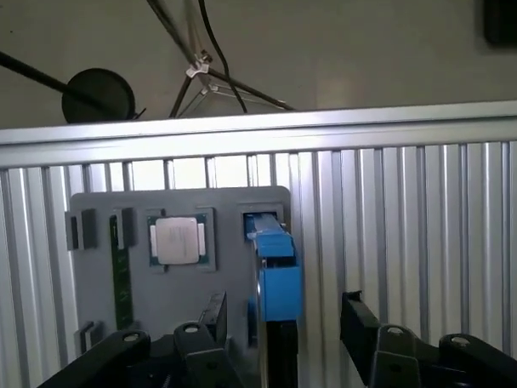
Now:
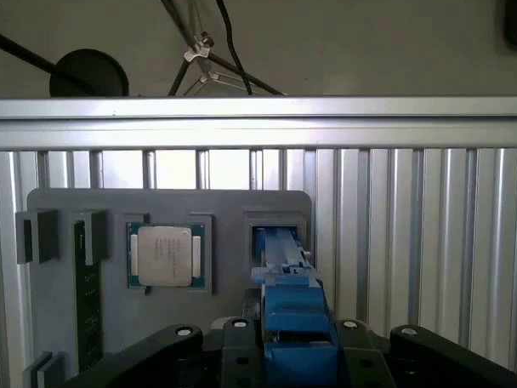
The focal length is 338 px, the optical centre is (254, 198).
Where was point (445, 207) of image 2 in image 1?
[402, 193]
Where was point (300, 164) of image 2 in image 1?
[286, 165]
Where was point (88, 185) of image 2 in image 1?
[121, 189]
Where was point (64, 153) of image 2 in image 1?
[102, 165]
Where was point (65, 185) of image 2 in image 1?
[104, 190]
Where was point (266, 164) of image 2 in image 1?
[260, 166]
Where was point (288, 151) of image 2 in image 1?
[276, 155]
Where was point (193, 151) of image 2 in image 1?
[202, 159]
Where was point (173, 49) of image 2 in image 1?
[174, 65]
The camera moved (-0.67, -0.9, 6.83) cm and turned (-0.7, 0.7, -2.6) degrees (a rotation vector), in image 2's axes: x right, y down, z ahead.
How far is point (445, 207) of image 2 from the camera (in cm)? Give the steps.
In image 1: (402, 193)
Lens distortion: small
Without the rotation = (402, 193) rotated by (0.7, -0.7, 2.6) degrees = (397, 195)
Parallax in x = 397 - 445 = -48 px
Pixels from centre = 397 - 254 = 143 px
Depth = (focal length * move right - pixels from centre * move ahead) / parallax = (338 * (-0.67) - 143 * 6.83) / (-48) = (-226.46 - 976.69) / (-48) = -1203.15 / (-48) = 25.1 cm
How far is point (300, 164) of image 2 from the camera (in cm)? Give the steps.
In image 1: (286, 165)
Lens distortion: small
Without the rotation = (286, 165) rotated by (0.7, -0.7, 2.6) degrees = (283, 162)
Parallax in x = 283 - 300 = -17 px
Pixels from centre = 283 - 254 = 29 px
Depth = (focal length * move right - pixels from centre * move ahead) / parallax = (338 * (-0.67) - 29 * 6.83) / (-17) = (-226.46 - 198.07) / (-17) = -424.53 / (-17) = 25.0 cm
